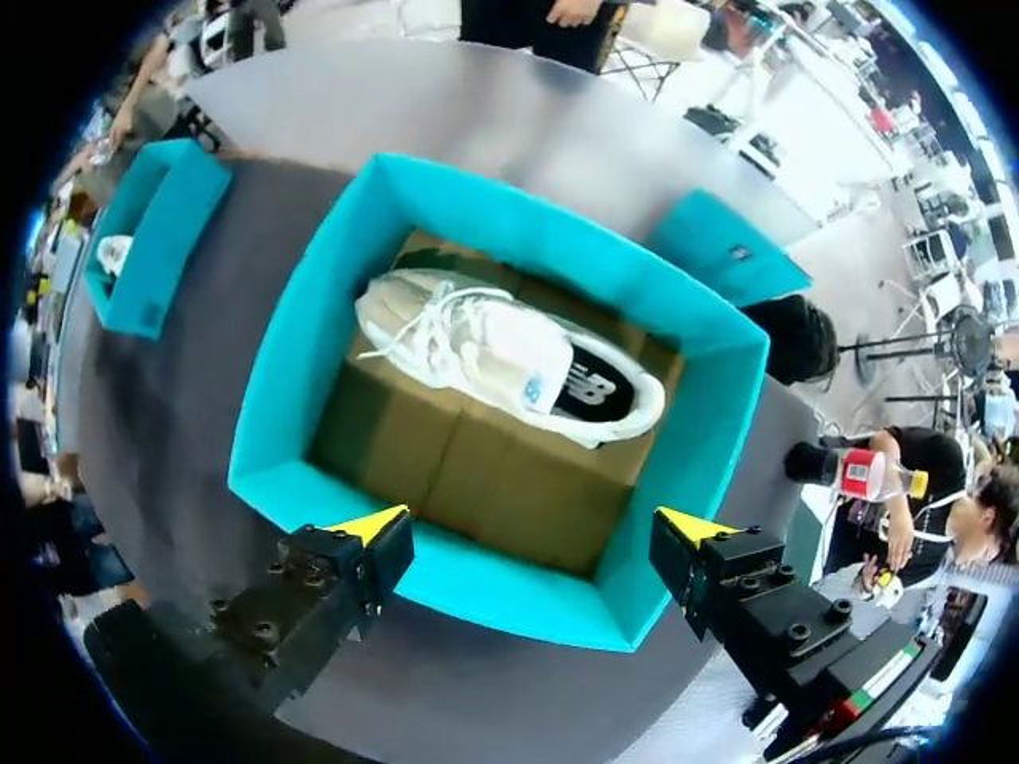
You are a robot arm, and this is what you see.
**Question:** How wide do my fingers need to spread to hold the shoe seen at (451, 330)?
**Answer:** I'd put it at 8.0 cm.

